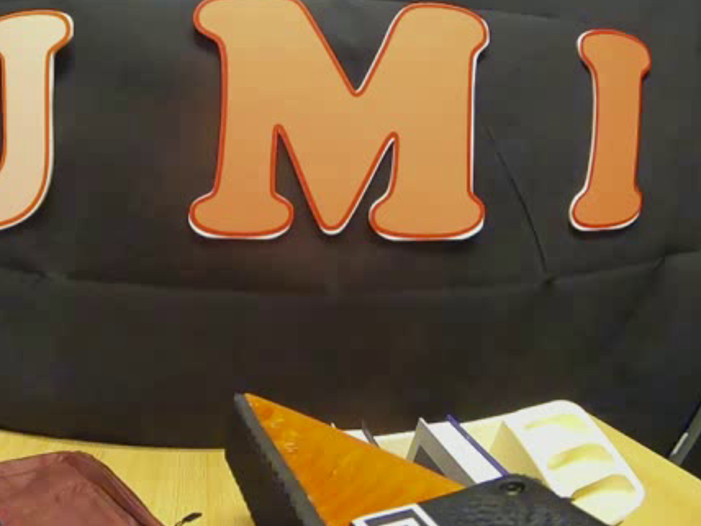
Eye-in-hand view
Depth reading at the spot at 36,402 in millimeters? 633 mm
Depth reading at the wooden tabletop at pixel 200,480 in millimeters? 675 mm
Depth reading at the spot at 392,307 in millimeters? 718 mm
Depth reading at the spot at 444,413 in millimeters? 828 mm
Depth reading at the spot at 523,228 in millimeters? 740 mm
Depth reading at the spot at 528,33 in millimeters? 675 mm
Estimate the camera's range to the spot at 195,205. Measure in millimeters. 598 mm
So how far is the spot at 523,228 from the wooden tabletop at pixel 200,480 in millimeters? 587 mm
